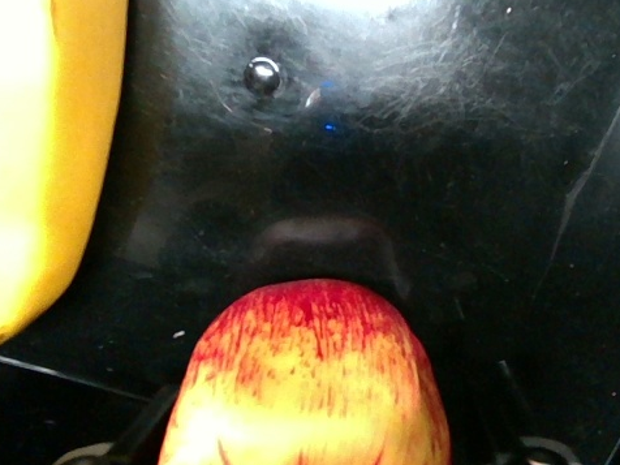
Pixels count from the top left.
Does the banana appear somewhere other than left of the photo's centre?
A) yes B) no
B
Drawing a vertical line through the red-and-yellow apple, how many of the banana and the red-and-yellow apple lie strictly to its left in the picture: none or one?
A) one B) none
A
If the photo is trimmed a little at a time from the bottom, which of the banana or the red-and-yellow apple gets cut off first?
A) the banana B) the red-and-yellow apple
B
